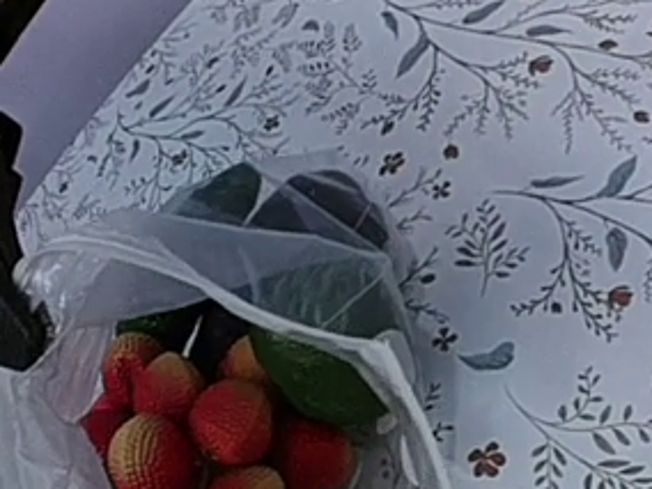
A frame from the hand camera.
the spot at pixel (439, 63) z distance from camera (inches): 19
farther from lens, the spot at pixel (125, 253) or the spot at pixel (173, 476): spot at pixel (173, 476)
the spot at pixel (274, 432) observed depth (inches): 13
the spot at pixel (193, 138) observed depth (inches): 24
